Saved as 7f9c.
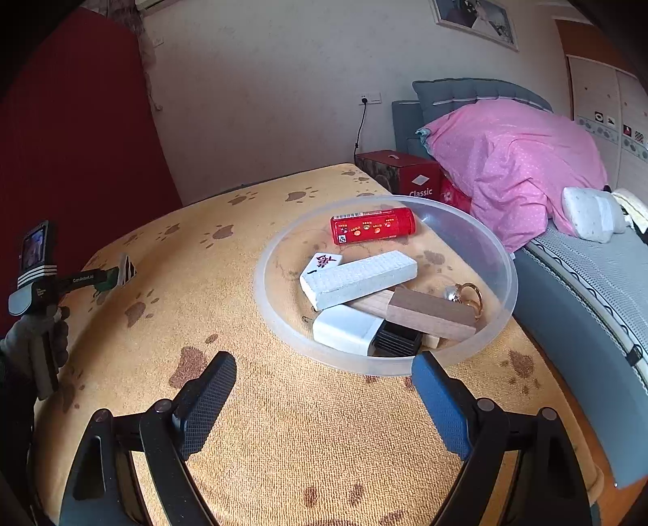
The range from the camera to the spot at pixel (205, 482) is 4.2 inches.
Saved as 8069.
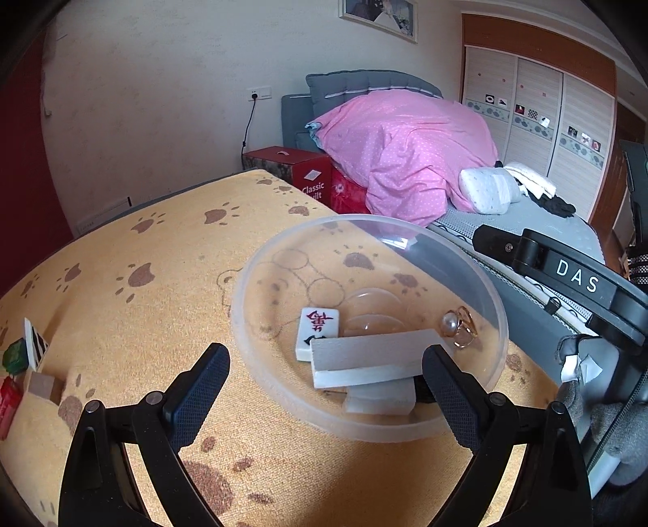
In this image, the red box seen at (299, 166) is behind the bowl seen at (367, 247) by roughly 34.5 inches.
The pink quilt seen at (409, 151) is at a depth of 36.8 inches.
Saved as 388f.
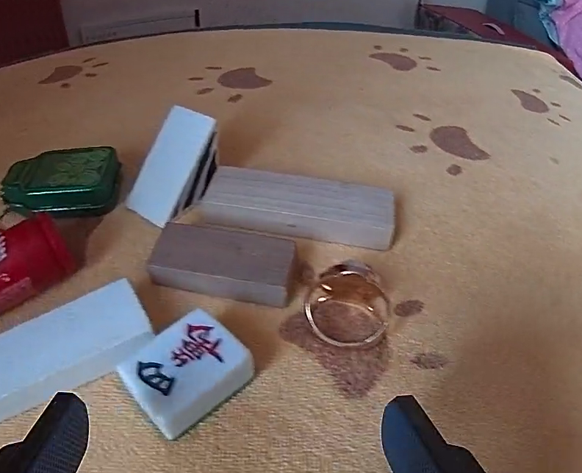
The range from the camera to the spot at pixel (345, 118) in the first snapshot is 53.5 inches.
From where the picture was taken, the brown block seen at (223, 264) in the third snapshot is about 7.1 inches away.
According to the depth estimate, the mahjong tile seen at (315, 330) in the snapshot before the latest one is 6.8 inches from the camera.
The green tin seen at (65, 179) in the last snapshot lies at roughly 8.3 inches from the camera.
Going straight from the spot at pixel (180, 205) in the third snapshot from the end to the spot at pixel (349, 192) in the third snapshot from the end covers 57.3 inches.
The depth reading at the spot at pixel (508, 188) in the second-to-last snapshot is 42.0 inches.
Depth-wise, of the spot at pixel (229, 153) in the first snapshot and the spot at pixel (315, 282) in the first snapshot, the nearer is the spot at pixel (315, 282) in the first snapshot.
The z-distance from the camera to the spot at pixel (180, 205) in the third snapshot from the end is 54.5 inches.
